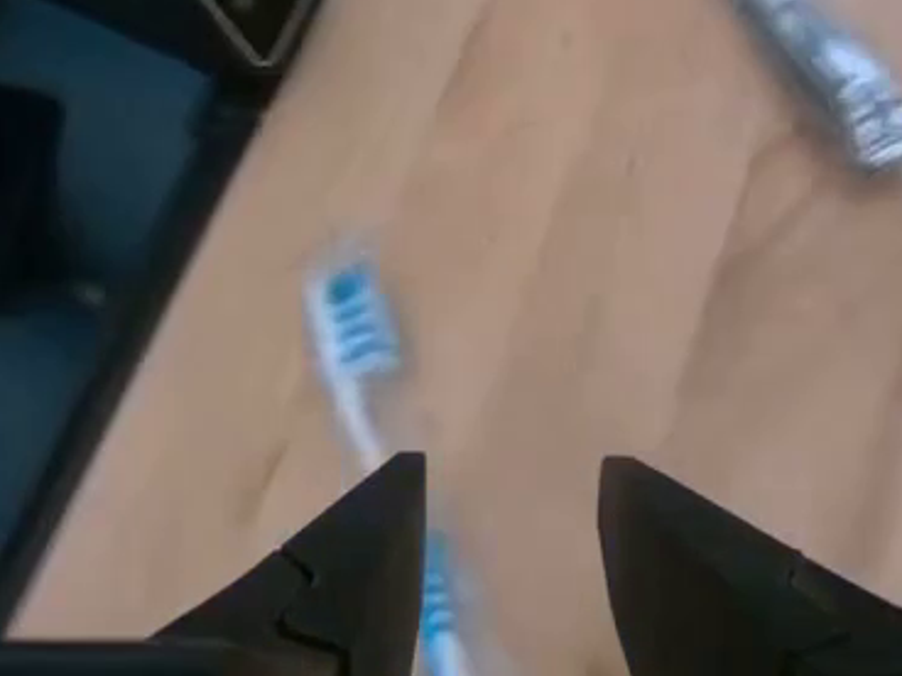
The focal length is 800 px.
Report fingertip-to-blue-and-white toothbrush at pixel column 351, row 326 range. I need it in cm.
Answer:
About 10.9 cm straight-line.
